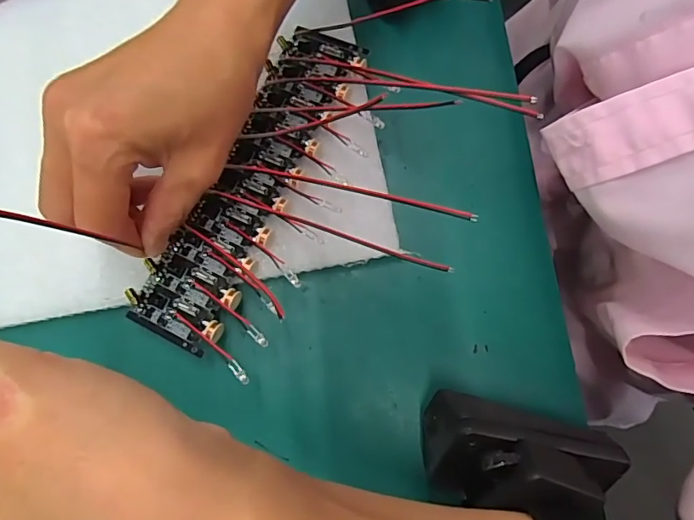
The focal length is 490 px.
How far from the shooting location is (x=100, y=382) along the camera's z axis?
0.328 ft

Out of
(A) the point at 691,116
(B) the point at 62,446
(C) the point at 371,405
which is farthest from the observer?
(C) the point at 371,405

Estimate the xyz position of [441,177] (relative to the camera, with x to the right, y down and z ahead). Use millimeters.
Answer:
(47, -41, 240)

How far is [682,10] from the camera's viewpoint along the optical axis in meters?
0.16

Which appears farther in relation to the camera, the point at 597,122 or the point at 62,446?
the point at 597,122

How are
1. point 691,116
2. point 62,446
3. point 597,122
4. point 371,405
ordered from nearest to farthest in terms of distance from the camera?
point 62,446 < point 691,116 < point 597,122 < point 371,405

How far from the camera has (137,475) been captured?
0.09 metres

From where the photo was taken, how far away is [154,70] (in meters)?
0.17

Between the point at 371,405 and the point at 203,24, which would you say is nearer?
the point at 203,24

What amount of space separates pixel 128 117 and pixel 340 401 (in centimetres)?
14.2

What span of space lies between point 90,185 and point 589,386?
1.116 feet

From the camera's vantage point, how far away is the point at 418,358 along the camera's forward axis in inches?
8.65

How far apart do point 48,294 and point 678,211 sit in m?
0.26

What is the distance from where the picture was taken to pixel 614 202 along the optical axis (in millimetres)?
185

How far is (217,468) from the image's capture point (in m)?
0.10

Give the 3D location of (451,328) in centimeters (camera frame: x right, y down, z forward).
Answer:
(4.8, 3.1, 22.2)

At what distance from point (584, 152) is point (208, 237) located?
163 mm

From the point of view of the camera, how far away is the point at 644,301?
214mm

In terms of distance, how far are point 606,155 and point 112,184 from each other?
18.0 cm

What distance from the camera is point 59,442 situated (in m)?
0.09

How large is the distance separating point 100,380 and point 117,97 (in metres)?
0.10

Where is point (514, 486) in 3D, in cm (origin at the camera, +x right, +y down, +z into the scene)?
(5.4, 7.3, 15.8)
